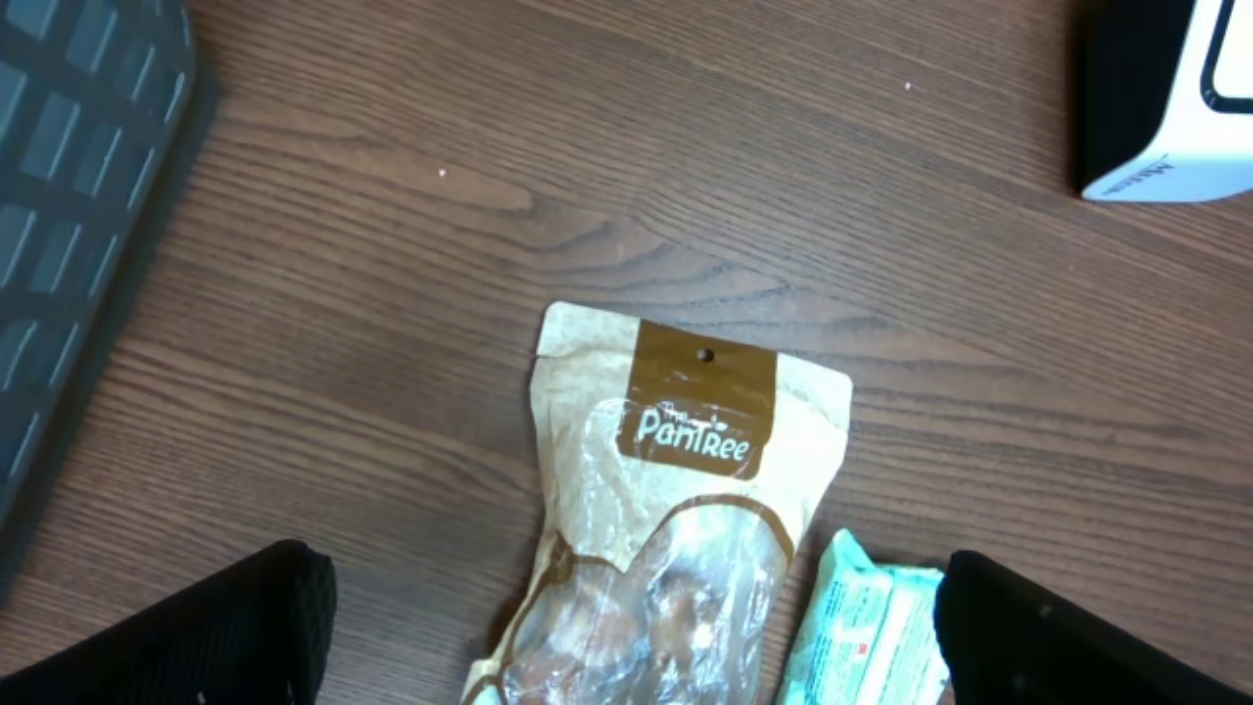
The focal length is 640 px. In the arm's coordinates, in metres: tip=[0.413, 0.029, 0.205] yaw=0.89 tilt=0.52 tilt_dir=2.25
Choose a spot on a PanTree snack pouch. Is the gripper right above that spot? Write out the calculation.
PanTree snack pouch: pixel (694, 422)
Going straight down, the gripper lands at: (575, 452)
Offset right in the picture ≈ 0.053 m
Offset up in the picture ≈ 0.013 m
Picture right, in the arm's axes = (cos(yaw), sin(yaw)) = (cos(0.89), sin(0.89)) = (0.629, 0.777)
Picture up, in the arm's axes = (-sin(yaw), cos(yaw)) = (-0.777, 0.629)
Move = offset right × picture right + offset up × picture up = 0.053 × (0.629, 0.777) + 0.013 × (-0.777, 0.629) = (0.023, 0.049) m
Goal = tip + move = (0.413, 0.029) + (0.023, 0.049) = (0.436, 0.078) m
Length of the move = √(0.023² + 0.049²) = 0.054 m
Lined up (within 0.02 m)? 0.054 ≥ 0.02, so no
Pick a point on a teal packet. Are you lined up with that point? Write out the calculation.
Teal packet: pixel (868, 662)
Going straight down, the gripper lands at: (575, 452)
Offset right in the picture ≈ 0.135 m
Offset up in the picture ≈ -0.097 m
Picture right, in the arm's axes = (cos(yaw), sin(yaw)) = (cos(0.89), sin(0.89)) = (0.629, 0.777)
Picture up, in the arm's axes = (-sin(yaw), cos(yaw)) = (-0.777, 0.629)
Move = offset right × picture right + offset up × picture up = 0.135 × (0.629, 0.777) + (-0.097) × (-0.777, 0.629) = (0.160, 0.044) m
Goal = tip + move = (0.413, 0.029) + (0.160, 0.044) = (0.573, 0.073) m
Length of the move = √(0.160² + 0.044²) = 0.166 m
Lined up (within 0.02 m)? 0.166 ≥ 0.02, so no
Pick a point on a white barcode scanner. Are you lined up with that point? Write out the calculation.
White barcode scanner: pixel (1167, 51)
Going straight down, the gripper lands at: (575, 452)
Offset right in the picture ≈ 0.255 m
Offset up in the picture ≈ 0.177 m
Picture right, in the arm's axes = (cos(yaw), sin(yaw)) = (cos(0.89), sin(0.89)) = (0.629, 0.777)
Picture up, in the arm's axes = (-sin(yaw), cos(yaw)) = (-0.777, 0.629)
Move = offset right × picture right + offset up × picture up = 0.255 × (0.629, 0.777) + 0.177 × (-0.777, 0.629) = (0.023, 0.309) m
Goal = tip + move = (0.413, 0.029) + (0.023, 0.309) = (0.436, 0.338) m
Length of the move = √(0.023² + 0.309²) = 0.310 m
Lined up (within 0.02 m)? 0.310 ≥ 0.02, so no
